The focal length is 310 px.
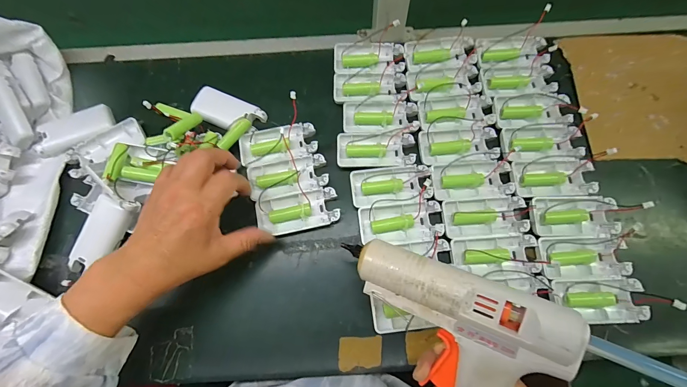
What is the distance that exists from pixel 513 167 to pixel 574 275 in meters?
0.131

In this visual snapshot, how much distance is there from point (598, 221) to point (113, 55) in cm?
66.7

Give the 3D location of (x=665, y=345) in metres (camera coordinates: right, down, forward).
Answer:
(0.337, 0.158, 0.323)

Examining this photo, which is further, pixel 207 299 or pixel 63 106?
pixel 63 106

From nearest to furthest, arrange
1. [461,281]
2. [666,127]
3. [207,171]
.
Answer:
[461,281] → [207,171] → [666,127]

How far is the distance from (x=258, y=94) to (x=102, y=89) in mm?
222

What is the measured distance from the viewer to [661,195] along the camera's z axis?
361 mm

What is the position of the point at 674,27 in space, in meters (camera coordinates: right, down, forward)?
(0.454, -0.228, 0.425)

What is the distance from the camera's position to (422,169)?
1.218ft

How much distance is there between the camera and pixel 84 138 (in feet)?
1.296

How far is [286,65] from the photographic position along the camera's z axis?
43.4 centimetres

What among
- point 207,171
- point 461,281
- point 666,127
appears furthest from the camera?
point 666,127

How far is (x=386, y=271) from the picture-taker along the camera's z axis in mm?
263

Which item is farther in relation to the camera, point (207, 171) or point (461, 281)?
point (207, 171)

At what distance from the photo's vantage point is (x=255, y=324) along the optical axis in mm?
339

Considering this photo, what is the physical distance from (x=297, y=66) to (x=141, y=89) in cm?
21.6

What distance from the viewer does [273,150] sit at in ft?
1.269

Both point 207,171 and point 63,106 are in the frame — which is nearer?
point 207,171

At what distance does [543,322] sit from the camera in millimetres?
217

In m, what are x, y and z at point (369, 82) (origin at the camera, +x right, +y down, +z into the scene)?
(0.035, -0.145, 0.407)

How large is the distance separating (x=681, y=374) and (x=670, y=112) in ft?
1.057

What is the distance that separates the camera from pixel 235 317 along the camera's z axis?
1.124 ft

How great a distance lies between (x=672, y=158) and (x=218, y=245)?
1.710ft
